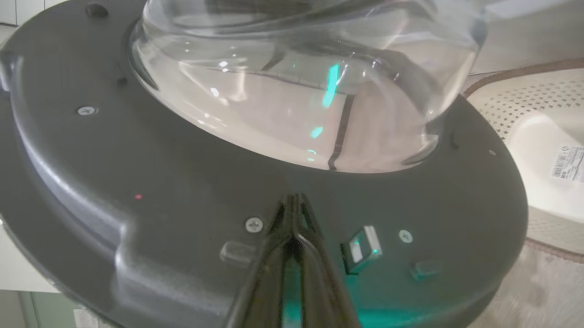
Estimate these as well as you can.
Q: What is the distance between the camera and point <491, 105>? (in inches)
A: 16.1 in
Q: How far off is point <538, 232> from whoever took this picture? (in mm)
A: 386 mm
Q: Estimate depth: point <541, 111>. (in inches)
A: 14.9 in
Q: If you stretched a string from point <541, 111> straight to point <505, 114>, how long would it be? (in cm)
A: 5.3 cm
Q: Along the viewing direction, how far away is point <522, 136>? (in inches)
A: 17.3 in
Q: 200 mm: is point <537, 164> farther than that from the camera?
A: yep
